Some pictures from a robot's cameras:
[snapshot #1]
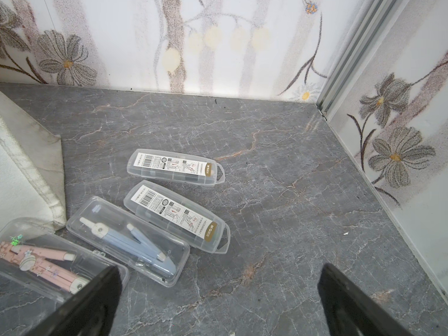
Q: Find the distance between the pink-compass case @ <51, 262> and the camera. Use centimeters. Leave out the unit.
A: 19.9
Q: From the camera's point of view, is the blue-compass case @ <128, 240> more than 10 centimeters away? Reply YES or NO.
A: YES
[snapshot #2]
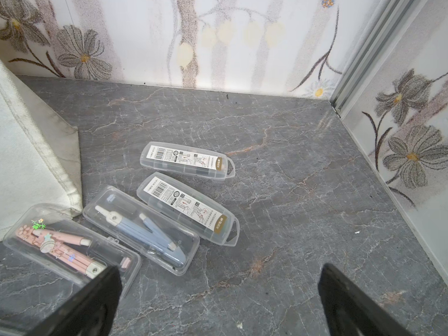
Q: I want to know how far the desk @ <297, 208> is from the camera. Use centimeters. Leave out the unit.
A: 30.5
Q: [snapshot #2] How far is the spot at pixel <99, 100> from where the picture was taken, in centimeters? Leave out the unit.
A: 37.7
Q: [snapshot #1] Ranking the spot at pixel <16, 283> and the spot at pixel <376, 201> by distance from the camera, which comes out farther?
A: spot at pixel <376, 201>
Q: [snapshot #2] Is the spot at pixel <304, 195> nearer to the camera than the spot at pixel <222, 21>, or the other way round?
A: spot at pixel <304, 195>
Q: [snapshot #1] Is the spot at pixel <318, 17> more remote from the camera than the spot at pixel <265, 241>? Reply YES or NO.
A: YES
